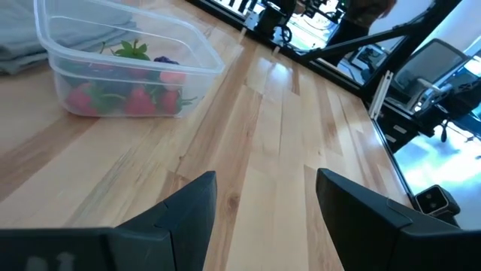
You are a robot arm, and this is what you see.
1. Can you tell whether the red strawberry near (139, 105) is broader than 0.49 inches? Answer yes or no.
Yes
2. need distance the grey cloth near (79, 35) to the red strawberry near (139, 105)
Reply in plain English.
roughly 4.7 inches
